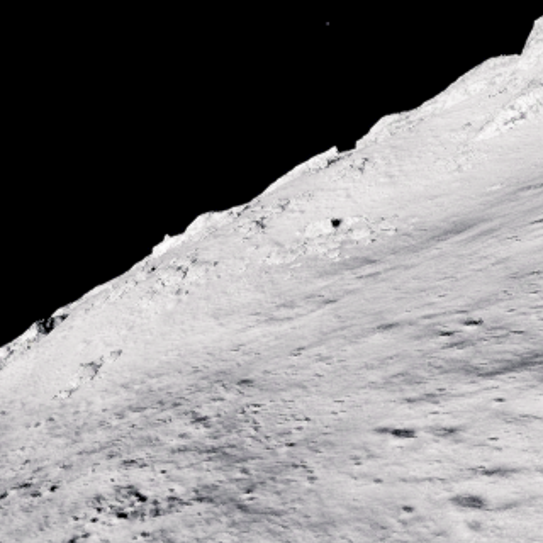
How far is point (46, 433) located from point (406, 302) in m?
22.5

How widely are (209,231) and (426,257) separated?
32470mm

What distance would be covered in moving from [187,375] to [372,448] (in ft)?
54.8

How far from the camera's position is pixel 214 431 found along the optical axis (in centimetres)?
2084

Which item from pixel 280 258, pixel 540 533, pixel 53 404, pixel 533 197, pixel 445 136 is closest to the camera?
pixel 540 533

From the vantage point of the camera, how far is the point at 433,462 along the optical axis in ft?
45.6

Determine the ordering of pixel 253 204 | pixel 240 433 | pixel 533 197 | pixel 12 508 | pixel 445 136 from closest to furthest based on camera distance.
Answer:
pixel 240 433, pixel 12 508, pixel 533 197, pixel 445 136, pixel 253 204

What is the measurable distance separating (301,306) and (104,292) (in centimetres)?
3449

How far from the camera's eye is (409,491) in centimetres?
1329

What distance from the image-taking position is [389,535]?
1226cm

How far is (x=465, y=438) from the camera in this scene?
14214 millimetres

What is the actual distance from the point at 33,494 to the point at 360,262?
2318 cm

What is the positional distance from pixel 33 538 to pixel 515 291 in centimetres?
1863

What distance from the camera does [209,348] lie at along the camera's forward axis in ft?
112

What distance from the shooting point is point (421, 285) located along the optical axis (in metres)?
26.0

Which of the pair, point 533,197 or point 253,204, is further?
point 253,204

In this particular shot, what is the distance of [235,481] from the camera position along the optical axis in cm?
1682

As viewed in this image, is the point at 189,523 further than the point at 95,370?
No

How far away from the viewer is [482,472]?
12863 millimetres

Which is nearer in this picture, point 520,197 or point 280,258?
point 520,197

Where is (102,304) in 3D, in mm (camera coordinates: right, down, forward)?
(-17596, 3190, 56328)

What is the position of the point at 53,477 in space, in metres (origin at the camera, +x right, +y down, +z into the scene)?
(-9.36, 8.63, 24.04)

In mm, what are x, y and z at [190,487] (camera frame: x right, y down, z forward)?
(-2517, 6483, 17493)
